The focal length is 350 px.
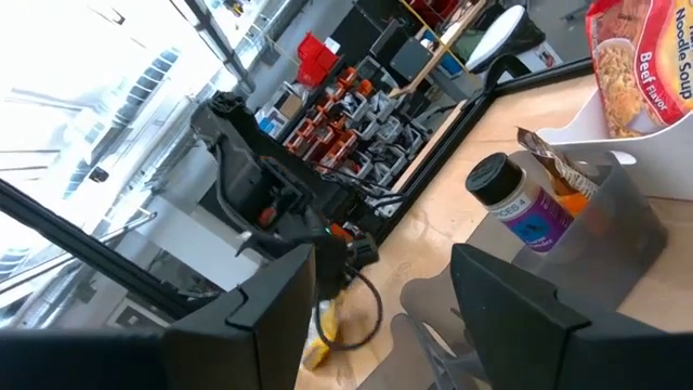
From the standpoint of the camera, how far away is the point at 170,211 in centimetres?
463.3

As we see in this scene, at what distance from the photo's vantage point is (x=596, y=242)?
0.245 m

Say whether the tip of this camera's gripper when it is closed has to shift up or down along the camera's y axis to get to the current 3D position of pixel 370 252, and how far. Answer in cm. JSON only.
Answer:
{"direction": "down", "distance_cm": 6.3}

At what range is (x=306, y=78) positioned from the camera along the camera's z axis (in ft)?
7.571

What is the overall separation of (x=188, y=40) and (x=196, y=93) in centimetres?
60.1

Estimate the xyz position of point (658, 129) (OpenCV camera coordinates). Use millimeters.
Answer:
(268, -59, 298)

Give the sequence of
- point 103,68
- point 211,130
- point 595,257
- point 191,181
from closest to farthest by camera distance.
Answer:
point 595,257 < point 211,130 < point 103,68 < point 191,181

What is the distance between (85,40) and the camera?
2960 mm

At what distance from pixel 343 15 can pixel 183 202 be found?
10.839 feet

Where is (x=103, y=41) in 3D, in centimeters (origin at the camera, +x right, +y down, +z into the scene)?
(-219.5, -140.1, 310.4)

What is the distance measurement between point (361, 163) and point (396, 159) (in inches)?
9.68

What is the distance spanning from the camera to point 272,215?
42.7 cm

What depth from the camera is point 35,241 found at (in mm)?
3493

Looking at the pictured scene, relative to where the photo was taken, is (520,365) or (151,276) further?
(151,276)

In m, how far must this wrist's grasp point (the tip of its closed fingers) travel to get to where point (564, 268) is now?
0.196

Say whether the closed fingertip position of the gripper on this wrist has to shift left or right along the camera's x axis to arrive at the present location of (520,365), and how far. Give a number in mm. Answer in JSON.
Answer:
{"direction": "right", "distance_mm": 25}

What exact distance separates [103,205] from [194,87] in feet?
5.702

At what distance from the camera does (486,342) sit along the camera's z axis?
0.279 ft

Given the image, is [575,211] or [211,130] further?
[211,130]

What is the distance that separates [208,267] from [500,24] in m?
4.346

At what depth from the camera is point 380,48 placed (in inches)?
90.26

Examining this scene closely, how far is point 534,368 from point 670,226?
0.289 metres

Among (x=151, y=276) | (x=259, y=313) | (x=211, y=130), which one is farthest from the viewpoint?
(x=151, y=276)

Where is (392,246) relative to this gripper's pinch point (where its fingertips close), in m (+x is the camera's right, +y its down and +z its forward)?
(0.074, 0.074, 0.562)

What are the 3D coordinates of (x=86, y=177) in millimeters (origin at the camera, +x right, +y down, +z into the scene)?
(-3017, -240, 3989)

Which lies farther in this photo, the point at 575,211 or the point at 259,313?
the point at 575,211

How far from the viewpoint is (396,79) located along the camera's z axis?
7.802 ft
